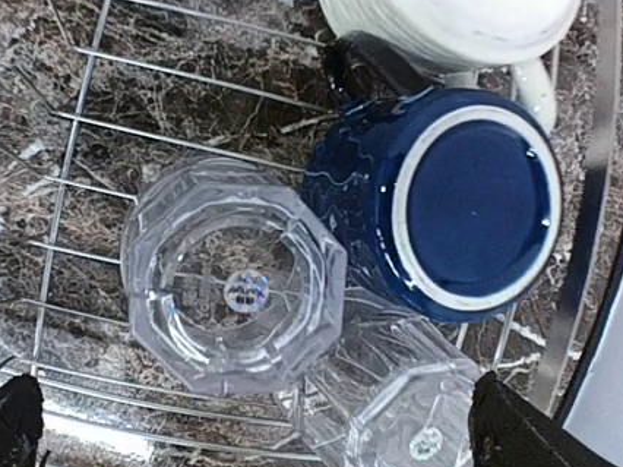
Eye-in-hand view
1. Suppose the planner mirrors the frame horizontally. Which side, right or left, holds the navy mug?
left
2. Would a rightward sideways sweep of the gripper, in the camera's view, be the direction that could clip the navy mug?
yes
